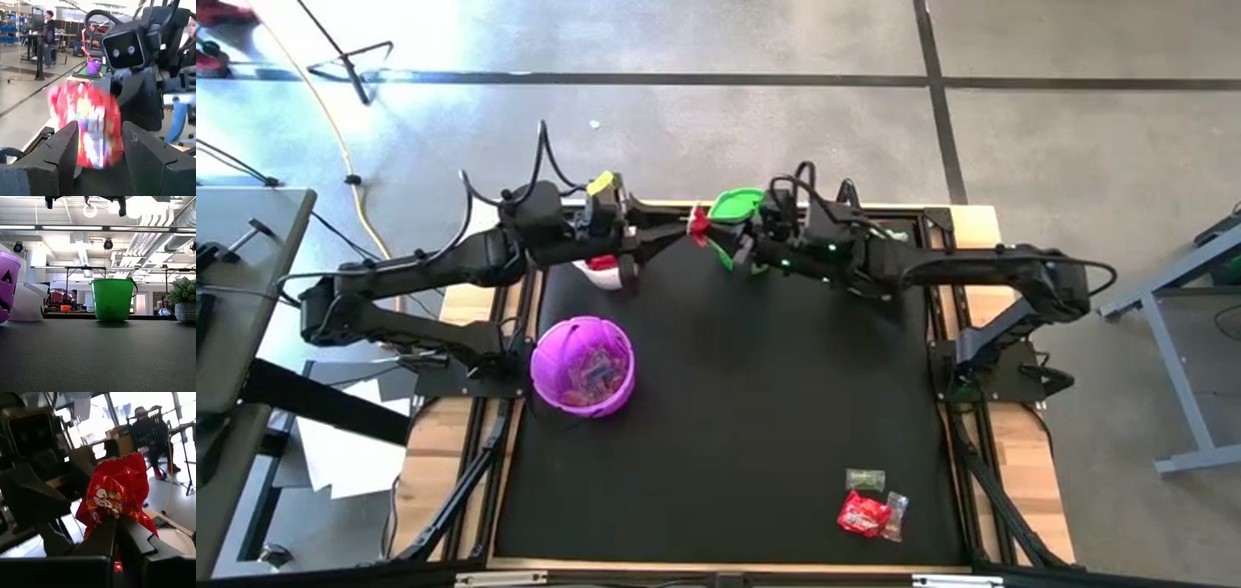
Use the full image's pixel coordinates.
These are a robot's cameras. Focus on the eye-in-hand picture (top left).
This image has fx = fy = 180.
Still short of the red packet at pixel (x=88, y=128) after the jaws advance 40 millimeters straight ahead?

no

